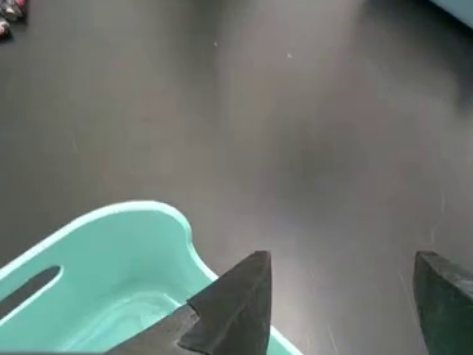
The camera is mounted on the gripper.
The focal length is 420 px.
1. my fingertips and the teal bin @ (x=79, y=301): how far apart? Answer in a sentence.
From the fingertips, the distance to the teal bin @ (x=79, y=301) comes to 15.7 cm.
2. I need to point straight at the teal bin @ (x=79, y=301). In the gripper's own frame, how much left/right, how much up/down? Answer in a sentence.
The alignment correction needed for the teal bin @ (x=79, y=301) in the end effector's frame is 12.0 cm left and 6.3 cm down.
